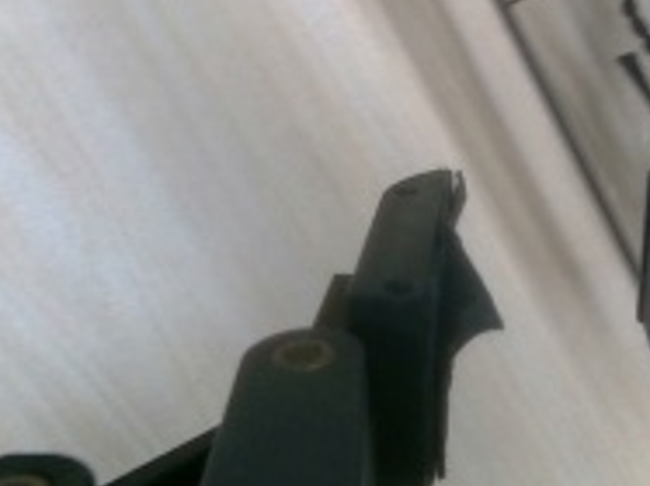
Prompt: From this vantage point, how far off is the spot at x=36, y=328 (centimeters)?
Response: Around 19.8 cm.

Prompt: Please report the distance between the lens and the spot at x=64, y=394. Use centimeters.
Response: Roughly 20.1 cm from the viewpoint.

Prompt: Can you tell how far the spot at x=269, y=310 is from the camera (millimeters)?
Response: It's 190 mm away.

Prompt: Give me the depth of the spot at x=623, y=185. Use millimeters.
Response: The spot at x=623, y=185 sits about 173 mm away.

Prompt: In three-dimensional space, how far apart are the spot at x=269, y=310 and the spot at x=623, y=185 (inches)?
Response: Approximately 3.6 in.

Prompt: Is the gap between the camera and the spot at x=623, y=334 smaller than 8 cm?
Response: No

